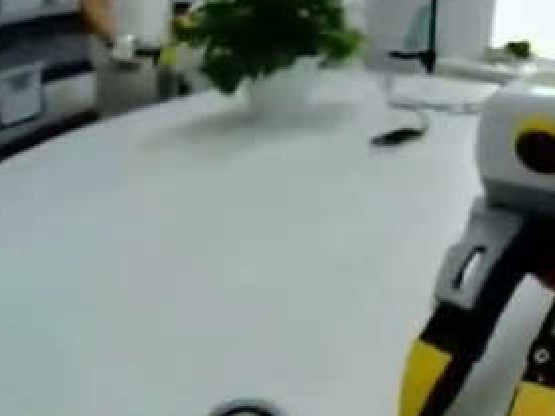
<question>what is distance of the potted plant @ [265, 26] to the camera</question>
<answer>About 71.7 cm</answer>
<question>Compute the depth of the surface at [285, 150] in camera coordinates.</question>
<answer>About 62.1 cm</answer>
<question>For my depth test, please say which of the surface at [554, 144] and the surface at [530, 206] is the farther object.</question>
<answer>The surface at [530, 206]</answer>
<question>Farther one, the surface at [397, 204] or the surface at [291, 288]?</question>
<answer>The surface at [397, 204]</answer>
<question>How far does the camera sit from the surface at [476, 353]?</question>
<answer>About 16.4 cm</answer>
<question>Find the depth of the surface at [111, 282].</question>
<answer>About 32.4 cm</answer>
